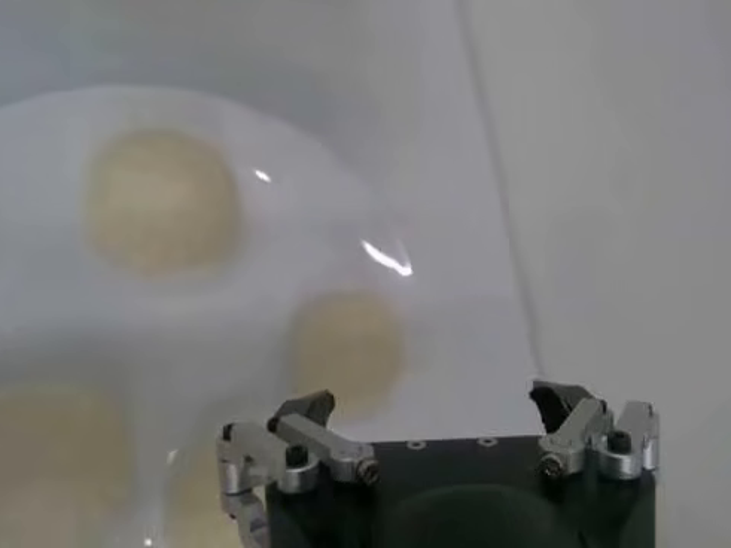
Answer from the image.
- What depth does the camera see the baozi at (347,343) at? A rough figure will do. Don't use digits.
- Thirty-six centimetres.
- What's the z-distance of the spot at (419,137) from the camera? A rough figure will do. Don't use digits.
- Forty-seven centimetres.
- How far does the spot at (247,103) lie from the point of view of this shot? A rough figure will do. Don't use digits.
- Thirty-six centimetres.
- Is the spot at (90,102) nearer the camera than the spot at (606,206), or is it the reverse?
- The spot at (90,102).
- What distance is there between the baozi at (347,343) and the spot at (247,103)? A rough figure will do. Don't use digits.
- Nineteen centimetres.
